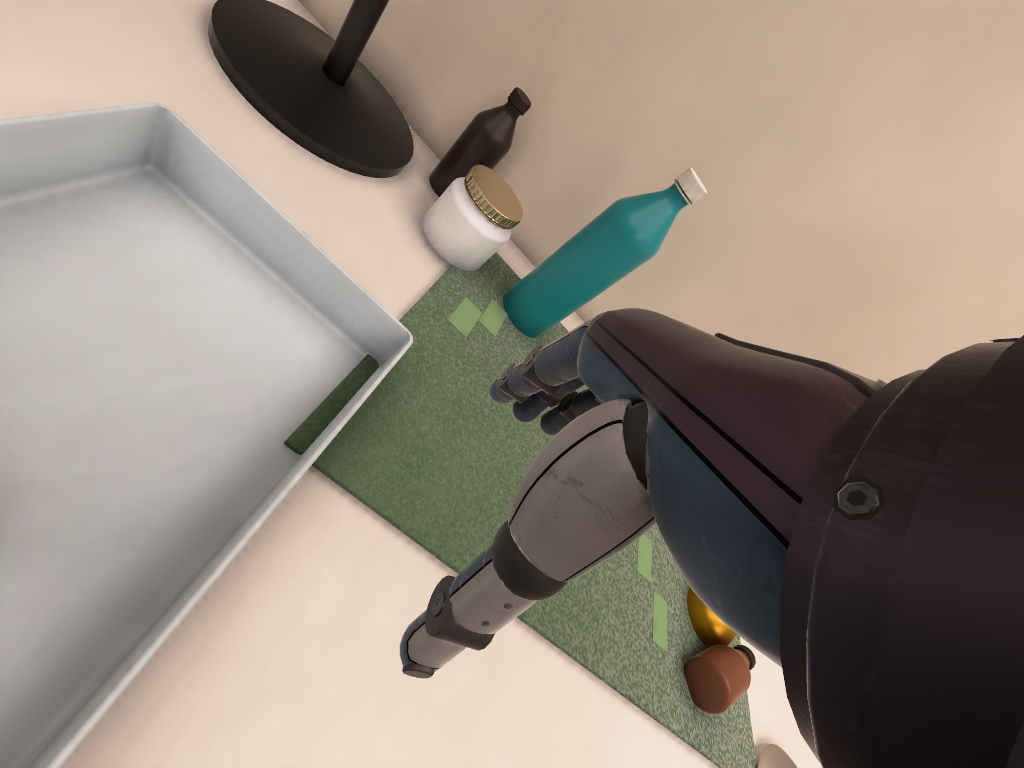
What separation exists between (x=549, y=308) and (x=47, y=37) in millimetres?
495

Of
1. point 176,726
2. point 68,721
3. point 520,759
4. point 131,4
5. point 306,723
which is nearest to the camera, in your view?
point 68,721

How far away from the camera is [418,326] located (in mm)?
453

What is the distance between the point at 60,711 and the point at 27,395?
157 mm

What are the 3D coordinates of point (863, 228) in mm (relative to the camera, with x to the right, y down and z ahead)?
(474, -209, 568)

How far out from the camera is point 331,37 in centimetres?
57.2

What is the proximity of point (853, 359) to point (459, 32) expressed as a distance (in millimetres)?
760

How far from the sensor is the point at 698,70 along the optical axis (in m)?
0.515

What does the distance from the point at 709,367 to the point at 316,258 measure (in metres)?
0.347

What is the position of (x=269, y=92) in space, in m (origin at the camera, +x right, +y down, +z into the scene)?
(-0.252, -0.303, 0.438)

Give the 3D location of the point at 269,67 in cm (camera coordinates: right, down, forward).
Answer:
(-25.9, -33.8, 45.0)

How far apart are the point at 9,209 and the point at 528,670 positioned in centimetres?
49.3

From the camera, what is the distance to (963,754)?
0.027 metres

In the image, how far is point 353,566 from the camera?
1.005ft

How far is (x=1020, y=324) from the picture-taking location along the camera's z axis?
587mm

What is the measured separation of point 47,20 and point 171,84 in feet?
0.250

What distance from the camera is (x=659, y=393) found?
74 millimetres

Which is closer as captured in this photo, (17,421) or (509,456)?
(17,421)

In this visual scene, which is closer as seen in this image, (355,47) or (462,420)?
(462,420)

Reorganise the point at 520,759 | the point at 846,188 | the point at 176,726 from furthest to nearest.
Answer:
the point at 846,188
the point at 520,759
the point at 176,726

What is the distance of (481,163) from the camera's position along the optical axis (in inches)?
22.34

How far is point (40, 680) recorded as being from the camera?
190 mm
